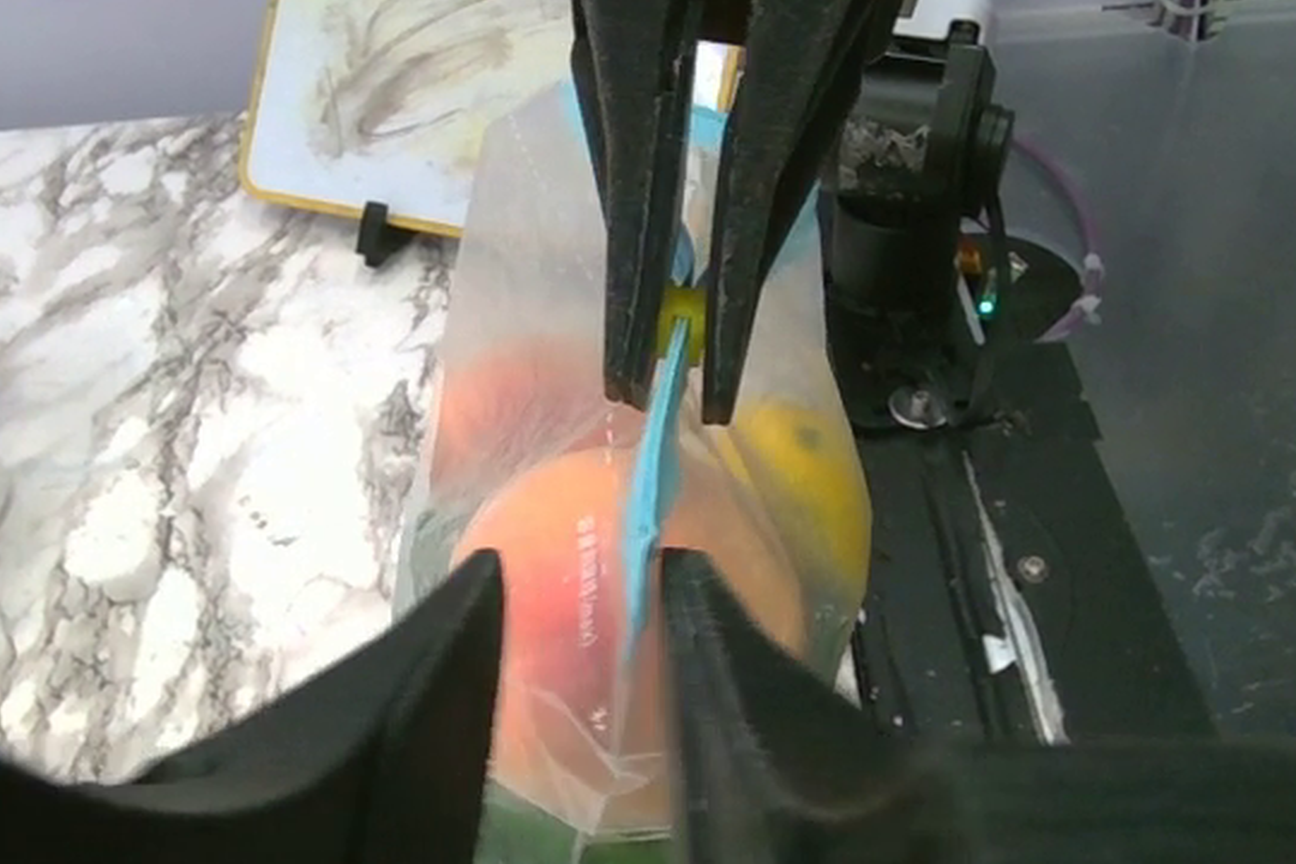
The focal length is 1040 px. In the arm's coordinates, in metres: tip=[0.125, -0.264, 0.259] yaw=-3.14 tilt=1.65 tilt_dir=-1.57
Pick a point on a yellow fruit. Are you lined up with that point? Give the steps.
Yellow fruit: pixel (807, 466)
Where the gripper would land if lowered straight down: (583, 589)
Gap right in the image: about 0.039 m
Gap up in the image: about 0.045 m
Image right, in the arm's axes = (cos(yaw), sin(yaw)) = (cos(-3.14), sin(-3.14)) = (-1.000, -0.002)
Image up, in the arm's axes = (-sin(yaw), cos(yaw)) = (0.002, -1.000)
Move = gap right * image right + gap up * image up = 0.039 * (-1.000, -0.002) + 0.045 * (0.002, -1.000) = (-0.039, -0.045) m
Goal = tip + move = (0.125, -0.264) + (-0.039, -0.045) = (0.086, -0.309) m
Distance to move = sqrt((-0.039)^2 + (-0.045)^2) = 0.060 m
Lined up (within 0.02 m)? 0.060 >= 0.02, so no
